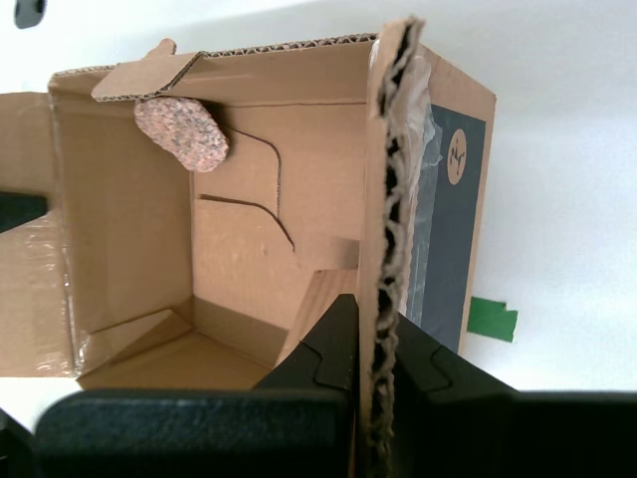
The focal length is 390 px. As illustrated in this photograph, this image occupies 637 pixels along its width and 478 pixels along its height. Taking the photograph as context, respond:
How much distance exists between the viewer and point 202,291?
0.335 metres

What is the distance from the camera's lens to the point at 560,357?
205 millimetres

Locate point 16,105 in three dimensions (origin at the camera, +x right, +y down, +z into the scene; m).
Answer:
(-0.175, -0.077, 0.213)

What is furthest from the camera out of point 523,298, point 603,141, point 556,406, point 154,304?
point 154,304

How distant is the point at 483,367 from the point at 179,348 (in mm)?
235

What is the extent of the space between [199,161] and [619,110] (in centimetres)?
24.9

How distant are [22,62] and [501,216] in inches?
21.01

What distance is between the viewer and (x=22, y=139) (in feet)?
0.712

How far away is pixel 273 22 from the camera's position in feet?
0.834

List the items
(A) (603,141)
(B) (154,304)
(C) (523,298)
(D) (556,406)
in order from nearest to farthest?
1. (D) (556,406)
2. (A) (603,141)
3. (C) (523,298)
4. (B) (154,304)

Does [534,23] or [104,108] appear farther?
[104,108]

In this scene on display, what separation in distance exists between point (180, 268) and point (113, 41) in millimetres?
216

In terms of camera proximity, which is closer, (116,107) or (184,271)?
(116,107)

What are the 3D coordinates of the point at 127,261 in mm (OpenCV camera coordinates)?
(-149, 14, 285)

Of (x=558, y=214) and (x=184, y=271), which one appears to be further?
(x=184, y=271)

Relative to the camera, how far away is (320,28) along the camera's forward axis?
23.8 cm

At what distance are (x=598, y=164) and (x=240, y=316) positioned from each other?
0.857 feet

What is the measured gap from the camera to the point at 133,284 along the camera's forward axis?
0.959 ft

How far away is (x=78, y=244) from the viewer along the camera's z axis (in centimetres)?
25.1

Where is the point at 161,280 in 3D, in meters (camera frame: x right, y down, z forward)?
(-0.136, 0.031, 0.314)

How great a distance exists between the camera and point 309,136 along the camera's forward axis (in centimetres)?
25.1

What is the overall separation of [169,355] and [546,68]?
1.040ft

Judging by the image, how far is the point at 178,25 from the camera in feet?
0.979
